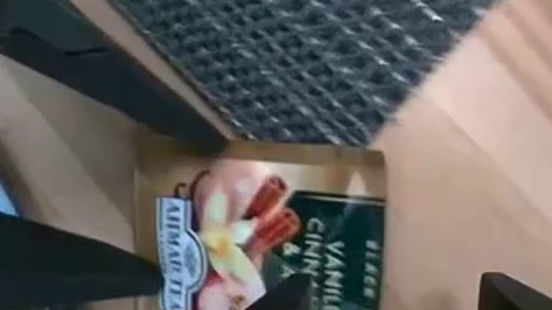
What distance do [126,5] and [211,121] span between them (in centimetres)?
4.2

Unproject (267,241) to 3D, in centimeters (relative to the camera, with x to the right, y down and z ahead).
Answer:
(-0.2, 2.3, 13.9)

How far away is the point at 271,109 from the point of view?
0.448 ft

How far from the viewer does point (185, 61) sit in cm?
14.9

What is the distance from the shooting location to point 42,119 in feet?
0.587

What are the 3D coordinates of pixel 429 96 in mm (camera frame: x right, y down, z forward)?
(34, -13, 116)

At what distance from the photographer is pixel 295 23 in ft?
0.432

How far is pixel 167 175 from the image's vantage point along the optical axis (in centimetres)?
15.5

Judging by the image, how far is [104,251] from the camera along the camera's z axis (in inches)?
5.99

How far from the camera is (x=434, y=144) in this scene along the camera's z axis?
11.6cm

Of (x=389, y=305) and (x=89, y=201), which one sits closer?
(x=389, y=305)

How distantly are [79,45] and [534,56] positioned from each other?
10.2cm

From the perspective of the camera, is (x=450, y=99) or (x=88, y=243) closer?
(x=450, y=99)

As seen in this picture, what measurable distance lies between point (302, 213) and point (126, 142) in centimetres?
5.9

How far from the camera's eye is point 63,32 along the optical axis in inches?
5.25

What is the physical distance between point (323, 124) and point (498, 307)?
0.060 meters

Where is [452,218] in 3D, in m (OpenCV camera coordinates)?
(0.039, 0.014, 0.114)

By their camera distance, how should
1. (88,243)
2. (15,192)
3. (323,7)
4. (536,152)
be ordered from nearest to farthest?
(536,152) → (323,7) → (88,243) → (15,192)

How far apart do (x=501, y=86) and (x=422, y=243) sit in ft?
0.126

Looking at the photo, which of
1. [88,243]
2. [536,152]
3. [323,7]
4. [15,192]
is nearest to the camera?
[536,152]

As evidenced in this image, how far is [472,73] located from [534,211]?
3.2cm

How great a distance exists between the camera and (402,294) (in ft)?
0.397

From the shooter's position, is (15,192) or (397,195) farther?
(15,192)
